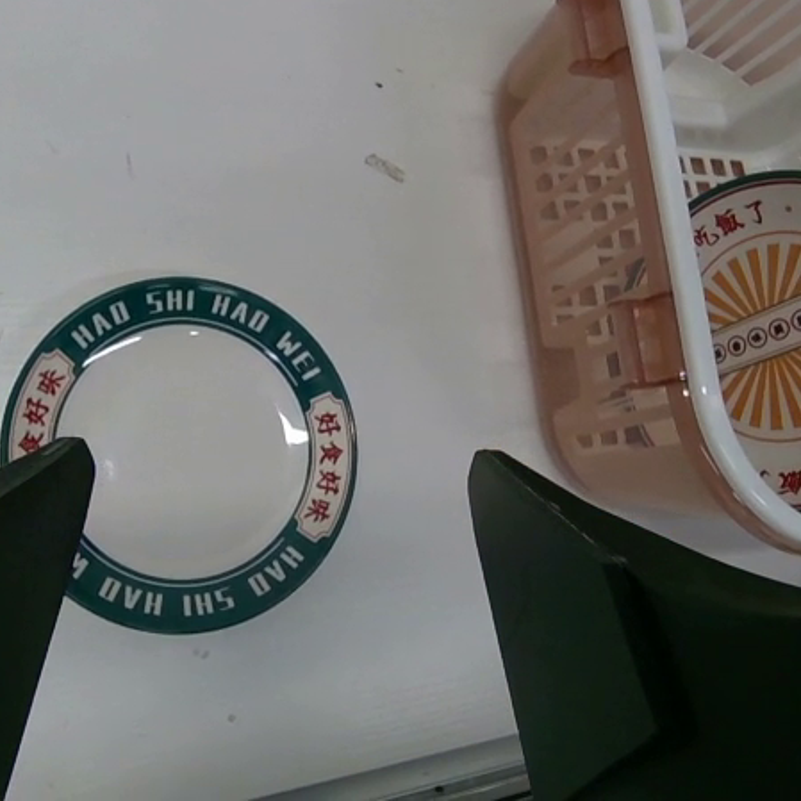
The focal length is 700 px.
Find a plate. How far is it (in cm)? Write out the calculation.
Location: (204, 398)
Opposite edges: (107, 292), (265, 608)
Apparent size = sqrt((265 - 107)^2 + (608 - 292)^2) = 353 px
Real size ≈ 19.9 cm
Depth = focal length * real size / apparent size = 700 * 19.9 / 353 = 39.5 cm
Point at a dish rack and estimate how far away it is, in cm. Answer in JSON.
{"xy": [743, 47], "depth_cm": 54.1}
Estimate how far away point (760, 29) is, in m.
0.526
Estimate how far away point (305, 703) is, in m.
0.408
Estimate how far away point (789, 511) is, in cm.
32.9
